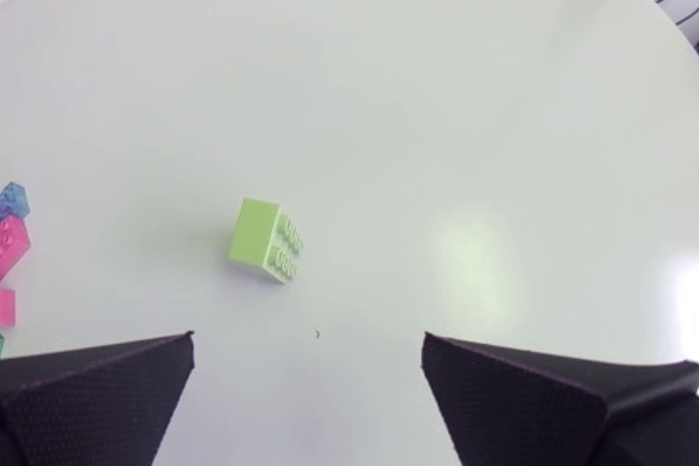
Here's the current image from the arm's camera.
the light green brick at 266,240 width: 32 mm
